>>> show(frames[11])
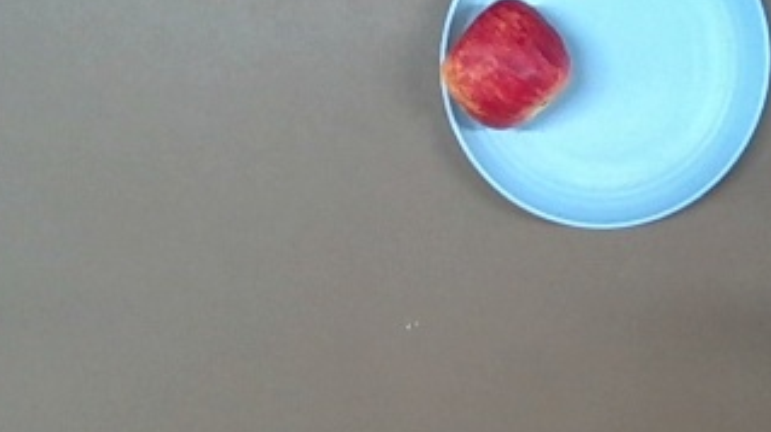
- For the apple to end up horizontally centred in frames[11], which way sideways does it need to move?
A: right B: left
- B
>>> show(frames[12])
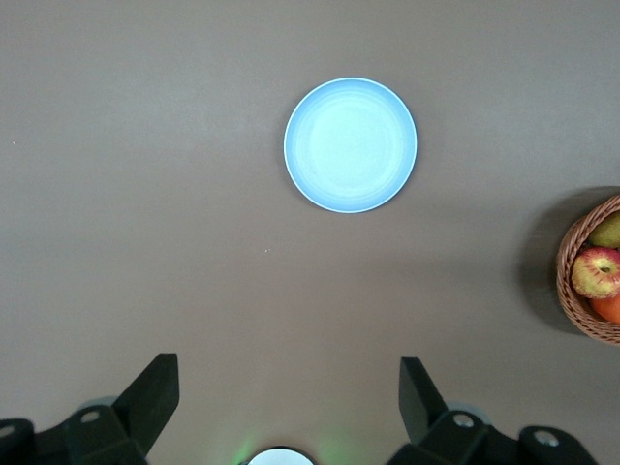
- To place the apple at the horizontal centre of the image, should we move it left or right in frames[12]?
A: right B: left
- B
